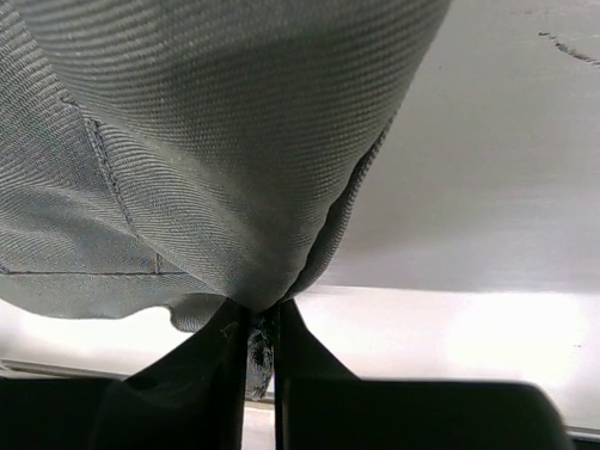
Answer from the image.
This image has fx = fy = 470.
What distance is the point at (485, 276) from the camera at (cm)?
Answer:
13.4 cm.
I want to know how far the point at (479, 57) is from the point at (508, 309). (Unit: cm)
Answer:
9.8 cm.
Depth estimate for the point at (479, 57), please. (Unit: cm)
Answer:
7.6 cm.
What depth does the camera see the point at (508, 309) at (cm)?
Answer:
14.9 cm.
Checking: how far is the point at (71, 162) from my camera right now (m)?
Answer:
0.100 m.
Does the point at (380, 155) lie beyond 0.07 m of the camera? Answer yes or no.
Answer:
Yes.
